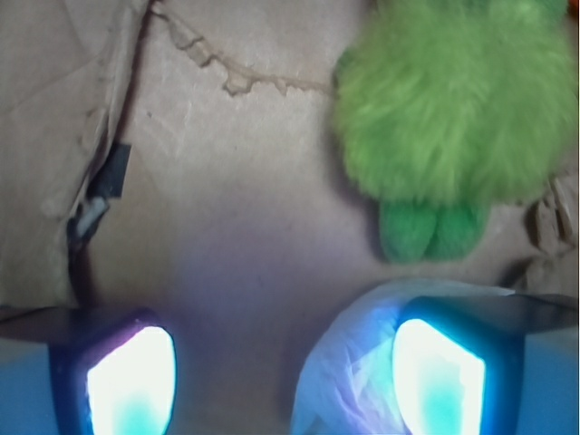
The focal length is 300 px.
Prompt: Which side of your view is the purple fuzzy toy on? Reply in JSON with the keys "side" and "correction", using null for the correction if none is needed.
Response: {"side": "right", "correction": "The fuzzy toy is green, not purple."}

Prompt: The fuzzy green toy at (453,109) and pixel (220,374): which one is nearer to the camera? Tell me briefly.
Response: Closer: the fuzzy green toy at (453,109)

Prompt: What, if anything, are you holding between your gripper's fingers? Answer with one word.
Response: Nothing

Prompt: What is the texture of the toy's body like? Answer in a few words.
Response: Fuzzy, like fluffy fur

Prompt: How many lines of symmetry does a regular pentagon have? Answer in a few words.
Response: Five lines of symmetry

